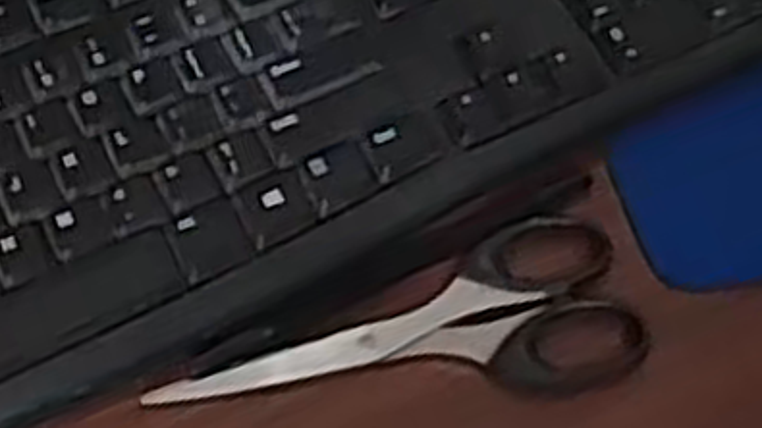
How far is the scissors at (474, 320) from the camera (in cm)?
43.3
